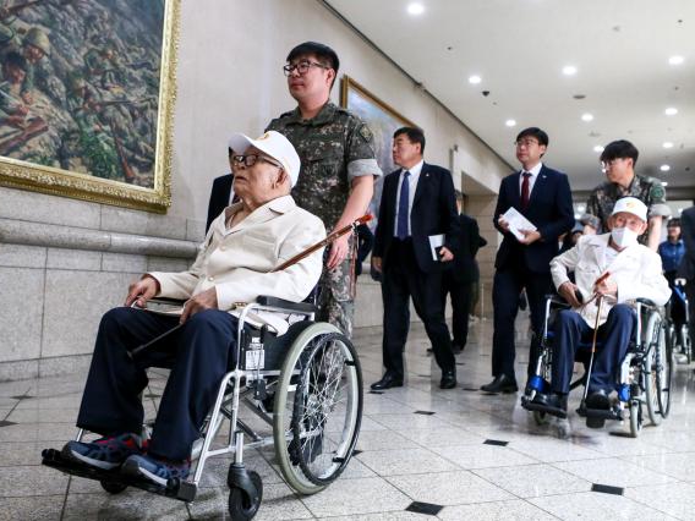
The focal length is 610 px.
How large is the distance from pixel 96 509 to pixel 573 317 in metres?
2.19

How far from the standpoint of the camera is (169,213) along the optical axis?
4930mm

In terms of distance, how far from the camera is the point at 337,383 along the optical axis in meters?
2.05

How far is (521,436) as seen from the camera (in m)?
2.83

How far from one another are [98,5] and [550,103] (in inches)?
352

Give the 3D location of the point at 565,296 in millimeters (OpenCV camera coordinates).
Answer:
(1128, 187, 3144)

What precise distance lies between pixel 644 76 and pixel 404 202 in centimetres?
752

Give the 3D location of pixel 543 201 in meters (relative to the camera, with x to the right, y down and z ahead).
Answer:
(1.26, -0.38, 3.89)

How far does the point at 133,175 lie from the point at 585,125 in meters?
10.5

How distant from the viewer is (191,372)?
149 centimetres

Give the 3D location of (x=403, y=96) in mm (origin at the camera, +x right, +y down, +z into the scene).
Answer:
(900, -2662, 9820)

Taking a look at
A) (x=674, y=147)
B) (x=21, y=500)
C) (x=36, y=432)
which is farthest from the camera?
(x=674, y=147)

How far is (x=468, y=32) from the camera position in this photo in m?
8.28

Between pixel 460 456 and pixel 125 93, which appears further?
pixel 125 93

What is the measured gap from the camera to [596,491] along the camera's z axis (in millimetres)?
2048

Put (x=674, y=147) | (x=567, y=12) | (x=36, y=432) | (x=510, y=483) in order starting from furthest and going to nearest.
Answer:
1. (x=674, y=147)
2. (x=567, y=12)
3. (x=36, y=432)
4. (x=510, y=483)

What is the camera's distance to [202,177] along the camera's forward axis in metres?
5.26

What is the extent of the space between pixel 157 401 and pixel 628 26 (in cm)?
765

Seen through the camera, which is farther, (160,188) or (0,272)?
(160,188)

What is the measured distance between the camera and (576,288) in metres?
3.12

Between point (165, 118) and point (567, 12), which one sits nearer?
point (165, 118)

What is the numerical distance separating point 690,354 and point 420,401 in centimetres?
404

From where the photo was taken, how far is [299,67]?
8.51ft
